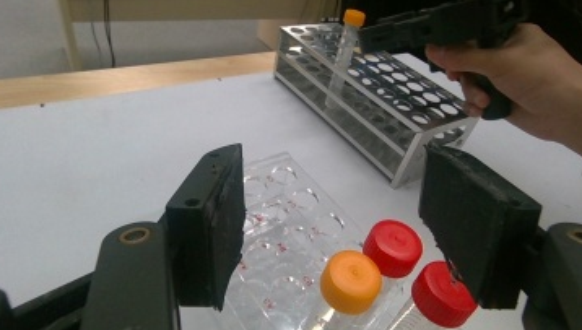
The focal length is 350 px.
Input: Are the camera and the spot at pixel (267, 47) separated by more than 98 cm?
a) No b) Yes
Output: b
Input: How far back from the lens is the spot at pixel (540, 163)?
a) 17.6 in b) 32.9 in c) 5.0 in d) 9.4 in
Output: a
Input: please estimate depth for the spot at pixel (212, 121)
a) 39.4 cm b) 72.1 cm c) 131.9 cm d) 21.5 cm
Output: a
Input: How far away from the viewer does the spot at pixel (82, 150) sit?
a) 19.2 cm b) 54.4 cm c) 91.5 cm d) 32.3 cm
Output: d
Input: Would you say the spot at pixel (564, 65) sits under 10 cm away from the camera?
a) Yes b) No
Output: b
